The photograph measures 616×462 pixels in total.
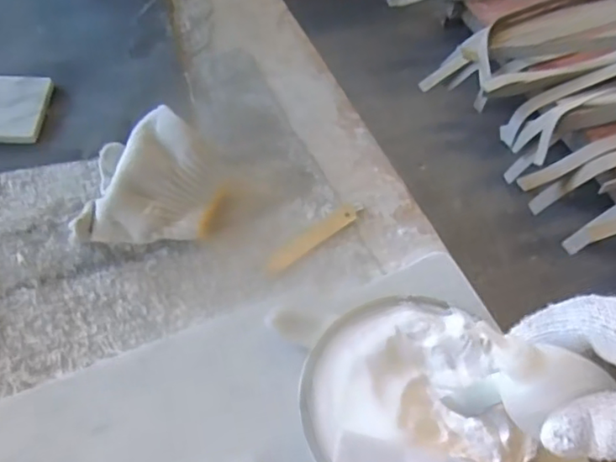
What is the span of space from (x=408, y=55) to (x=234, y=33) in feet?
4.185

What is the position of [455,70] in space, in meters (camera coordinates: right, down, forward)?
(0.392, -0.427, 1.599)

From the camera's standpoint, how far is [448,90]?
1643 millimetres

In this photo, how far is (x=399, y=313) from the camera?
419 millimetres

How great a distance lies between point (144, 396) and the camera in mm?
412

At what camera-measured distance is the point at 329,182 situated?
543 millimetres

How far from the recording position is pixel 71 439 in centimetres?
39.3

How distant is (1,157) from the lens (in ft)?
1.735

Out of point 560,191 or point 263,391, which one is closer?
point 263,391

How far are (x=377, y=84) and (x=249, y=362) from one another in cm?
153.6

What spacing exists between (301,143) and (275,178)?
1.96 inches

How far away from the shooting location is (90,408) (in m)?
0.407

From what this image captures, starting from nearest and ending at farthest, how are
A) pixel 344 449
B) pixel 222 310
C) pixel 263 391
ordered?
pixel 344 449
pixel 263 391
pixel 222 310

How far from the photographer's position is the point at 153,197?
47.6cm

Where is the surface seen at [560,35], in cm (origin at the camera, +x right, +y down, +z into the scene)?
(68.1, -52.8, 161.8)

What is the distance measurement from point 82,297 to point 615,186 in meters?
1.335

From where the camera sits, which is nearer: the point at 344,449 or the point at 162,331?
the point at 344,449

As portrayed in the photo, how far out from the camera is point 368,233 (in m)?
0.513

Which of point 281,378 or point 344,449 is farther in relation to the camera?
point 281,378

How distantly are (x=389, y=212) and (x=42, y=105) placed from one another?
0.332 m

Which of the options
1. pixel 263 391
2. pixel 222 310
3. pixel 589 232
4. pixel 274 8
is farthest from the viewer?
pixel 589 232

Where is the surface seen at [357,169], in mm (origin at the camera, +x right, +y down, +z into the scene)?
(46, -57, 555)

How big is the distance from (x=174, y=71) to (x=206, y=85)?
3.7 cm
